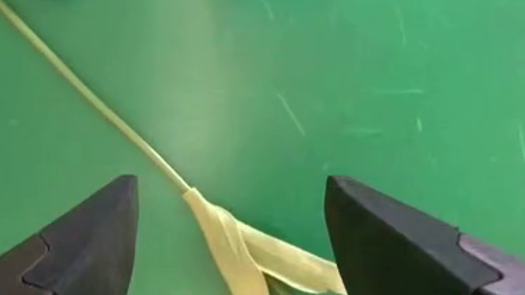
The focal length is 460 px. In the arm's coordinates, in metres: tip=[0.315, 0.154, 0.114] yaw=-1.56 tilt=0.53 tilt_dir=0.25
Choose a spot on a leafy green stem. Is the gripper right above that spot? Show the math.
Leafy green stem: at (146, 149)
Going straight down, the gripper lands at: (254, 194)
Error right in the image ~ -0.053 m
Error up in the image ~ 0.023 m
Image right, in the arm's axes = (cos(yaw), sin(yaw)) = (cos(-1.56), sin(-1.56)) = (0.011, -1.000)
Image up, in the arm's axes = (-sin(yaw), cos(yaw)) = (1.000, 0.011)
Move = error right * image right + error up * image up = -0.053 * (0.011, -1.000) + 0.023 * (1.000, 0.011) = (0.022, 0.053) m
Goal = tip + move = (0.315, 0.154) + (0.022, 0.053) = (0.337, 0.207) m
Distance to move = sqrt(0.022**2 + 0.053**2) = 0.057 m
Lined up (within 0.02 m)? 0.057 >= 0.02, so no
